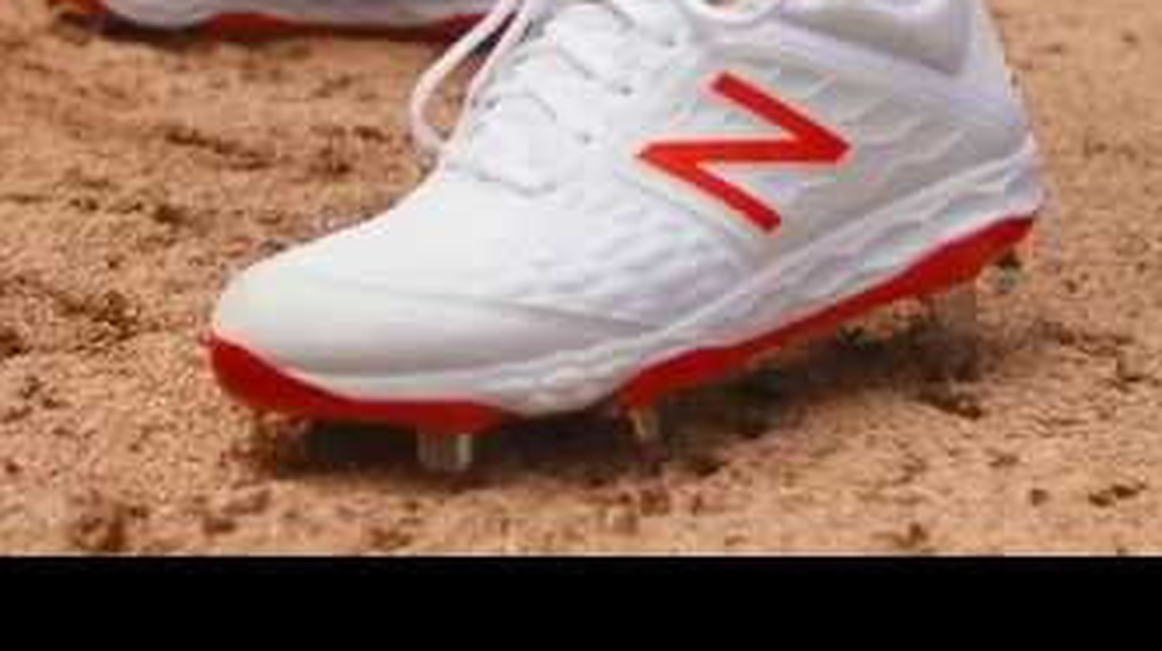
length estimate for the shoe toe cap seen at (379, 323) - 11.8 centimeters
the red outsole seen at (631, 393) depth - 111.1 centimeters
